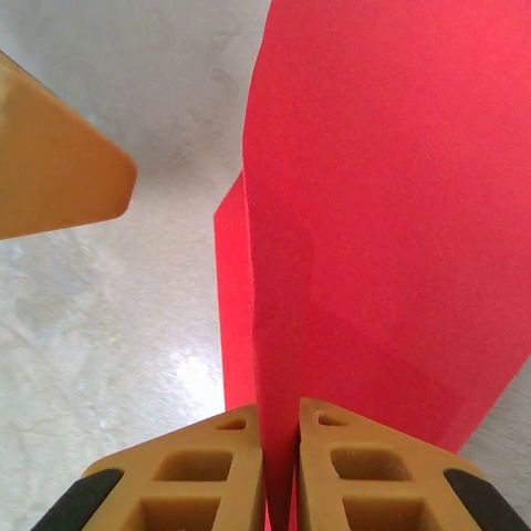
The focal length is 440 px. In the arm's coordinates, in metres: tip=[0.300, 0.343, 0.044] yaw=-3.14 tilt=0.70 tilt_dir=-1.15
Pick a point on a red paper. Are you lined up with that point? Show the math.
Red paper: at (439, 183)
Spot straight below the gripper: (309, 406)
Offset right in the image ≈ 0.035 m
Offset up in the image ≈ 0.057 m
Image right, in the arm's axes = (cos(yaw), sin(yaw)) = (cos(-3.14), sin(-3.14)) = (-1.000, -0.002)
Image up, in the arm's axes = (-sin(yaw), cos(yaw)) = (0.002, -1.000)
Move = offset right × image right + offset up × image up = 0.035 × (-1.000, -0.002) + 0.057 × (0.002, -1.000) = (-0.035, -0.057) m
Target = tip + move = (0.300, 0.343) + (-0.035, -0.057) = (0.265, 0.286) m
Length of the move = √((-0.035)² + (-0.057)²) = 0.067 m
Lined up (within 0.02 m)? 0.067 ≥ 0.02, so no
